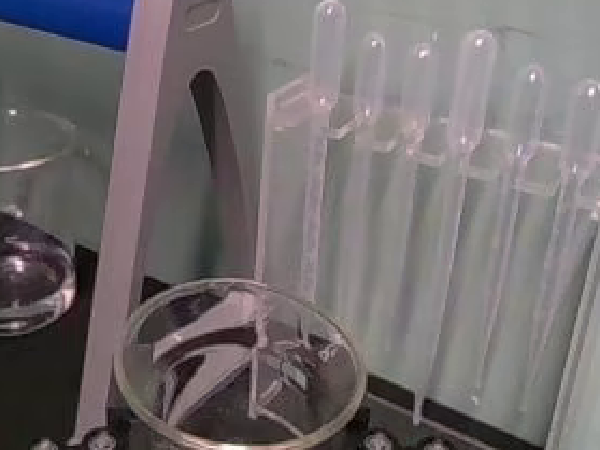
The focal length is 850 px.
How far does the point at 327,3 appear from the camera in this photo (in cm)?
37.7

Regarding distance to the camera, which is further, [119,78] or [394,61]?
[119,78]

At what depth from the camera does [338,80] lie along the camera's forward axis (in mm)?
397

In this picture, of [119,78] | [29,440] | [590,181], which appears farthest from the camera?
[119,78]

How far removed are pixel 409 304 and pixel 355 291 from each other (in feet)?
0.11

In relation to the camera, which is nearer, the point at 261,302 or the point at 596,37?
the point at 261,302

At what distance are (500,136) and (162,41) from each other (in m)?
0.15

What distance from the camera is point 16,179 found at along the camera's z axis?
1.527ft

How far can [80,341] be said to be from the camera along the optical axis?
20.54 inches

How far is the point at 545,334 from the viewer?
1.491 feet

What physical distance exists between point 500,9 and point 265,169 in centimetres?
13.2

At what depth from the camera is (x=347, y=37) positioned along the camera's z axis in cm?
44.2

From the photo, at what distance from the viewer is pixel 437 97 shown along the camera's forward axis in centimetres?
38.7

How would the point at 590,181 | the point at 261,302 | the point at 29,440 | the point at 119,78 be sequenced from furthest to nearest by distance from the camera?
the point at 119,78 > the point at 29,440 > the point at 590,181 > the point at 261,302

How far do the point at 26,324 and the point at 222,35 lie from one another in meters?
0.23

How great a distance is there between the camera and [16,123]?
53.2 centimetres

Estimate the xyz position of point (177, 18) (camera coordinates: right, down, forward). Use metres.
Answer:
(-0.054, -0.092, 0.368)

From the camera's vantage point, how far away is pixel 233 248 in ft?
1.68

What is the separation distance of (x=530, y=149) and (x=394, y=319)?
15.7 cm

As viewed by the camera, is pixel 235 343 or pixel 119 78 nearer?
pixel 235 343

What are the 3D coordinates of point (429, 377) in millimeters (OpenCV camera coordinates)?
(71, 84, 504)

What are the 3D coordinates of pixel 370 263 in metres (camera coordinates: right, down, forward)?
(0.039, 0.021, 0.492)

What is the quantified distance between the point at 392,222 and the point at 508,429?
5.03 inches
